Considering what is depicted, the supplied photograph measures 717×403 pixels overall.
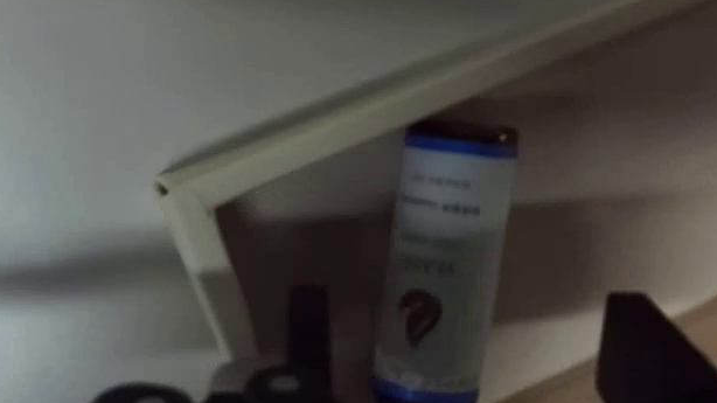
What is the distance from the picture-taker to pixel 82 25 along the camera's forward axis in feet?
0.56

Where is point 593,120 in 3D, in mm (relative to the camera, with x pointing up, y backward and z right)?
(19, -212, 57)

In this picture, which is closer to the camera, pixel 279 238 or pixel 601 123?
pixel 279 238

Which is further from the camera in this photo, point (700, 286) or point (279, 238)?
point (700, 286)

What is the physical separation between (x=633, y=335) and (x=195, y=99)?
98 millimetres

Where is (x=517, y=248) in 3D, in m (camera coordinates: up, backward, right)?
(-0.012, -0.210, 0.038)

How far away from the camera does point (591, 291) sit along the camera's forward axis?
0.716ft

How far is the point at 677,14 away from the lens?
216mm

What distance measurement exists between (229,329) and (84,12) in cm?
7.0

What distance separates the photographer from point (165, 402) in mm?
115

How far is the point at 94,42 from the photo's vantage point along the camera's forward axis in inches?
6.76

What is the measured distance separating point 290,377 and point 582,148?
0.380 feet

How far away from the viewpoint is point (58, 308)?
0.18m

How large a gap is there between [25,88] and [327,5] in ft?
0.21

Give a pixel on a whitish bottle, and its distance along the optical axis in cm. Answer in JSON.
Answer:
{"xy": [447, 249], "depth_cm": 17.9}

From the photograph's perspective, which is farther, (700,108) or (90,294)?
(700,108)

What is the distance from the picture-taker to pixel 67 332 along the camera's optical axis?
0.18 metres

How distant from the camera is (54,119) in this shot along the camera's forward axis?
0.17 metres
